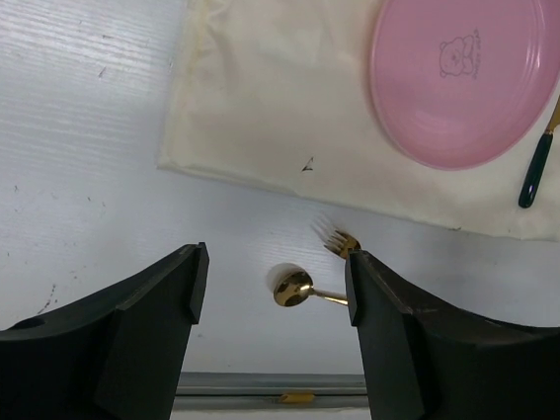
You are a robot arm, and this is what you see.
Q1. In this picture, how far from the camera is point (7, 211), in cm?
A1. 30.5 centimeters.

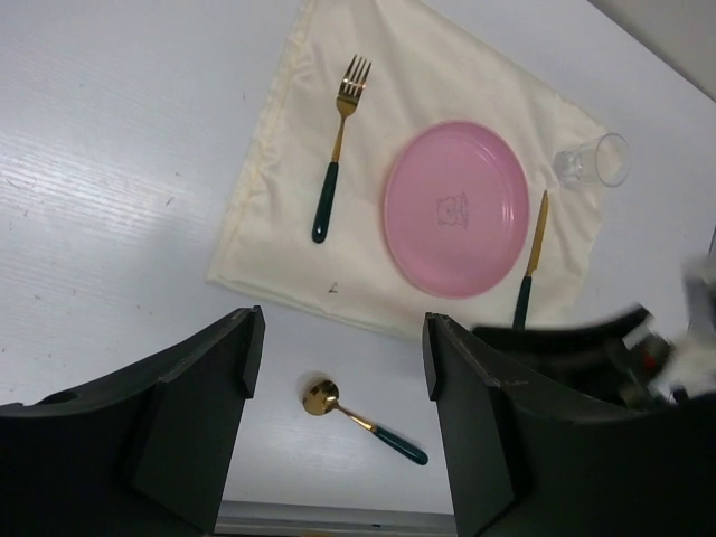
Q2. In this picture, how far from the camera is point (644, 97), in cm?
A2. 63.1 centimeters.

